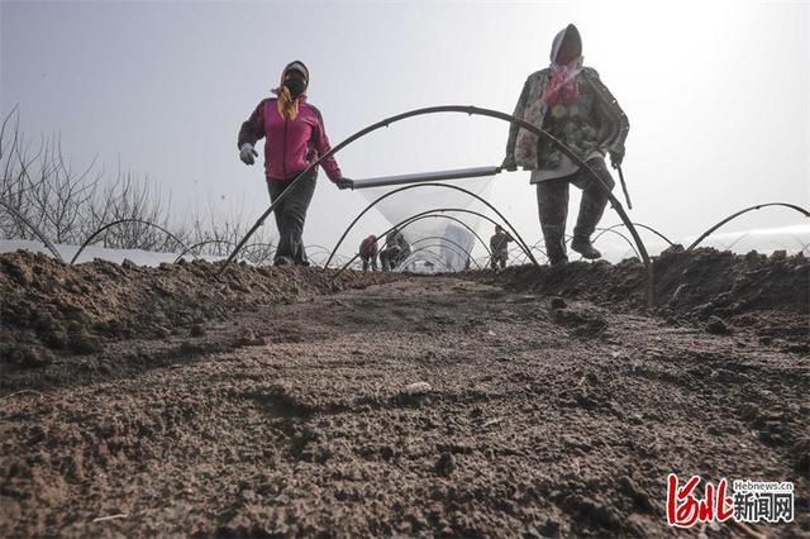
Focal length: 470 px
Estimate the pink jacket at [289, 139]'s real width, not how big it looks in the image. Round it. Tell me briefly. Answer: The width of the pink jacket at [289, 139] is 2 feet.
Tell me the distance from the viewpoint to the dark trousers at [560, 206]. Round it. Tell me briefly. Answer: The distance from the camera to the dark trousers at [560, 206] is 11 feet.
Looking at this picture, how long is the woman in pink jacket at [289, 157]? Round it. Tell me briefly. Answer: The actual length of the woman in pink jacket at [289, 157] is close to 5 feet.
